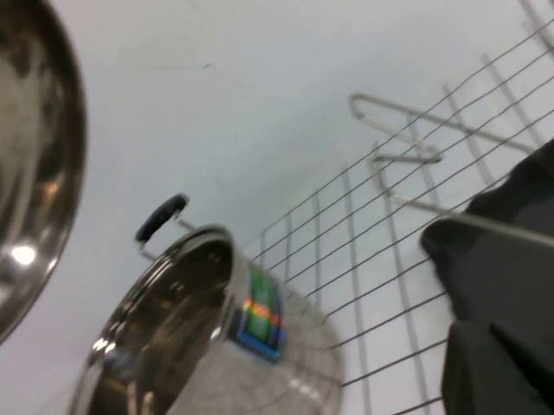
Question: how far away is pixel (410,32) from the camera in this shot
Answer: 52.7cm

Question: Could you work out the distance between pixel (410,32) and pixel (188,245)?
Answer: 30.5cm

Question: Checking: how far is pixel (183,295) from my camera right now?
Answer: 51.4cm

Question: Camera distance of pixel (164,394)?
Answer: 50.0cm

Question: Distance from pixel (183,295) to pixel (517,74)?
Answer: 37.7cm

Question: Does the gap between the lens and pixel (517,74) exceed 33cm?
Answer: yep

